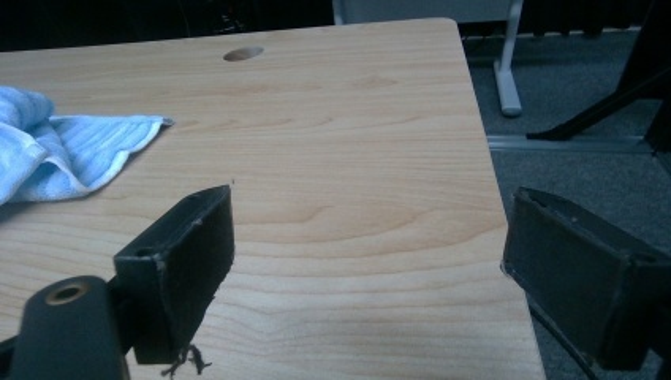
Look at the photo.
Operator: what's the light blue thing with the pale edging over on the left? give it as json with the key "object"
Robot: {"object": "towel"}
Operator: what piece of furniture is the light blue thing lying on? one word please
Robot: table
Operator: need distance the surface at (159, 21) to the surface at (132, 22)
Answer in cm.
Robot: ~9.5 cm
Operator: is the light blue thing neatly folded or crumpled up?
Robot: crumpled up
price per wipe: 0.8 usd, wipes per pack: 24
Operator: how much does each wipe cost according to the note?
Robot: each wipe costs 0.8 usd.
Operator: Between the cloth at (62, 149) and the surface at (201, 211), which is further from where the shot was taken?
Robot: I think the cloth at (62, 149).
